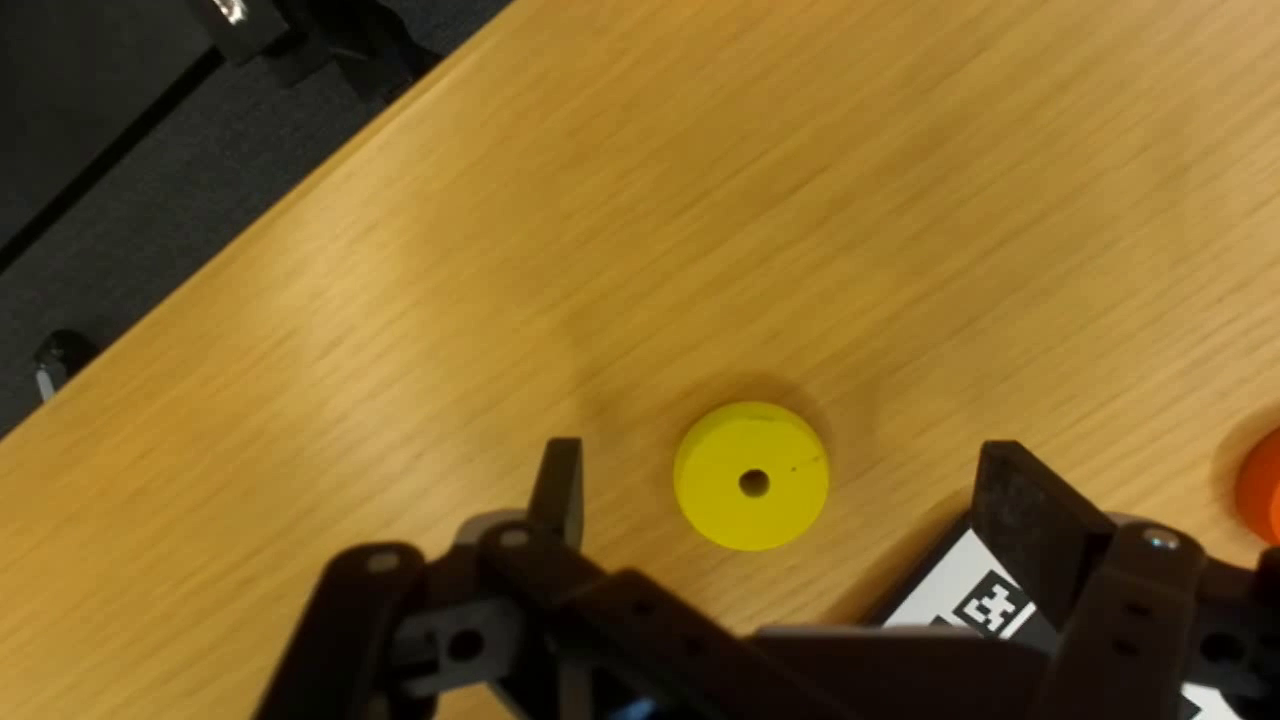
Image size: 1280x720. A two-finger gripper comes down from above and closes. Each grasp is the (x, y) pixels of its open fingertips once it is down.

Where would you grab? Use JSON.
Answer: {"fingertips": [[636, 507], [866, 436]]}

